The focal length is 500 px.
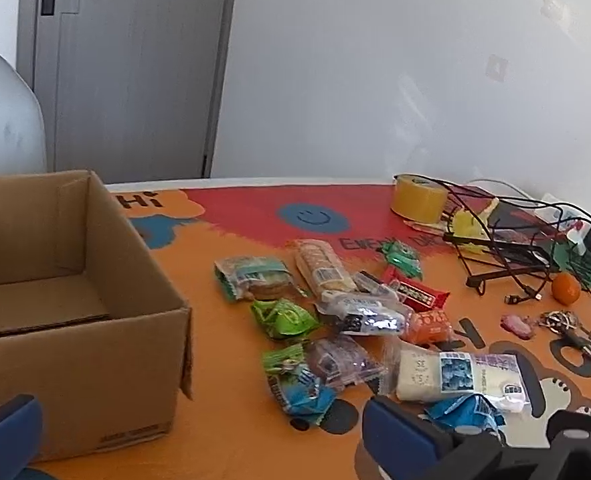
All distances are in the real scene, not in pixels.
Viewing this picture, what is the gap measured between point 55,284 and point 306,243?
0.24 m

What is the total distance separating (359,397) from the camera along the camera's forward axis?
1.137 ft

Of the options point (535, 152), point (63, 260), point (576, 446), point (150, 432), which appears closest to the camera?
point (576, 446)

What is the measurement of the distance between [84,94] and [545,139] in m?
1.60

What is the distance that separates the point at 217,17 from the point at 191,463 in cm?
196.5

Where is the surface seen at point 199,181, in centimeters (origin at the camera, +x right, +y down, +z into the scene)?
(-12.8, -7.9, 66.2)

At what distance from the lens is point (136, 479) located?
0.24 meters

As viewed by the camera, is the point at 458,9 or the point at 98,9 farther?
the point at 98,9

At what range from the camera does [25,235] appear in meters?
0.34

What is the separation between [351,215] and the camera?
2.177 feet

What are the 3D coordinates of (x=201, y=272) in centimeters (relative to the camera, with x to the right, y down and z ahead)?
(-8.7, 3.0, 45.4)

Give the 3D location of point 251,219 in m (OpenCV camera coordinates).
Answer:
(-0.051, -0.024, 0.583)

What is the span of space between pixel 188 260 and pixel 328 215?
0.23m

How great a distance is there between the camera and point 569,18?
2.623ft

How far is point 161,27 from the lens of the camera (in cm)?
179.7

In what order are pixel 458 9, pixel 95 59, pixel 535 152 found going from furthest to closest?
1. pixel 95 59
2. pixel 458 9
3. pixel 535 152

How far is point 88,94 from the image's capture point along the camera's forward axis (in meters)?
1.76

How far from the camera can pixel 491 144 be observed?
3.310 feet

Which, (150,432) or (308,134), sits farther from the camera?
(308,134)

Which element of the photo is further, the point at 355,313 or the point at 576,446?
the point at 355,313

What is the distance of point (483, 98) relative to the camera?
1009mm

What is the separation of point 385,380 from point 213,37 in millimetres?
1888

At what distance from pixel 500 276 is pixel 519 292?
3.2 cm
